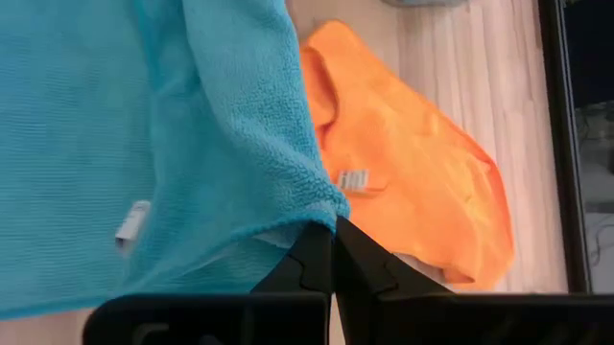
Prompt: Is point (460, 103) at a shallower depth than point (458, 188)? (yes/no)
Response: No

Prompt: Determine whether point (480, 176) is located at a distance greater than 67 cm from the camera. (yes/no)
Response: No

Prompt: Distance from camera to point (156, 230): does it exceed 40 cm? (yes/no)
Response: No

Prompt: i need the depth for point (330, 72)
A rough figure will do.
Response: 23 cm

